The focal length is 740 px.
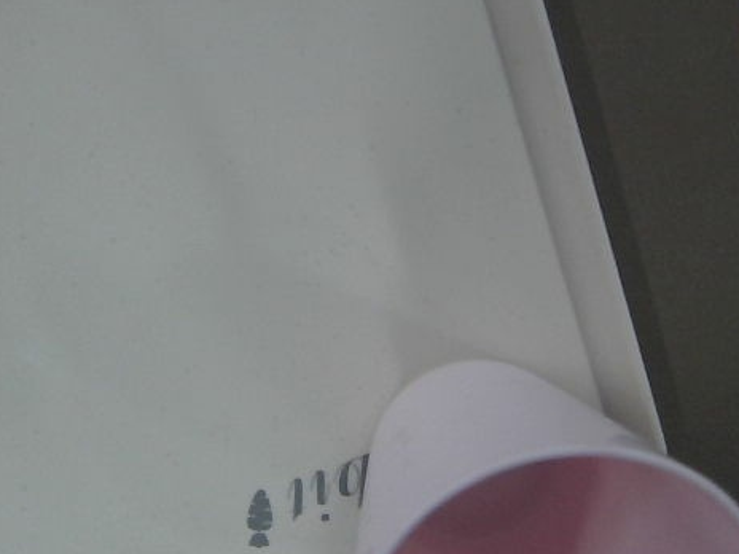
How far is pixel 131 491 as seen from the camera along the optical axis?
20.5 centimetres

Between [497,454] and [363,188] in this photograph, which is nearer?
[497,454]

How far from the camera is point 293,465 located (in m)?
0.207

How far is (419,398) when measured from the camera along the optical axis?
0.194m

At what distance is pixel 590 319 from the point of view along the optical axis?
0.669 ft

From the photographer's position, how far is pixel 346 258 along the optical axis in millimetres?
197

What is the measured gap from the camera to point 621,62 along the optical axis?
19.5 cm

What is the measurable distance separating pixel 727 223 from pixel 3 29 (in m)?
0.196

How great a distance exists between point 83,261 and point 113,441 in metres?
0.050

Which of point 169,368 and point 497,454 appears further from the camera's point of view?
point 169,368

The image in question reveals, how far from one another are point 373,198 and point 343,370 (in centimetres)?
4.8

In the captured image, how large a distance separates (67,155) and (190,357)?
0.061 meters

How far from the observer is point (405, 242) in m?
0.197

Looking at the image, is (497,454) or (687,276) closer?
(497,454)

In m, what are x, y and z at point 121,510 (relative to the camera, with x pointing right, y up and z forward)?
(-0.068, -0.064, 0.206)

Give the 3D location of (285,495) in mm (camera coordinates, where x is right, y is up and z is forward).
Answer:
(-23, -61, 208)

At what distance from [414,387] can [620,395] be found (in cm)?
5.9

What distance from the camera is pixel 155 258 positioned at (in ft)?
0.637

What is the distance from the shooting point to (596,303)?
202 millimetres

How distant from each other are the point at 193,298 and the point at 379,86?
74 millimetres

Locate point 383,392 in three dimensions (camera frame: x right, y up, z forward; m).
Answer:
(0.004, -0.032, 0.205)
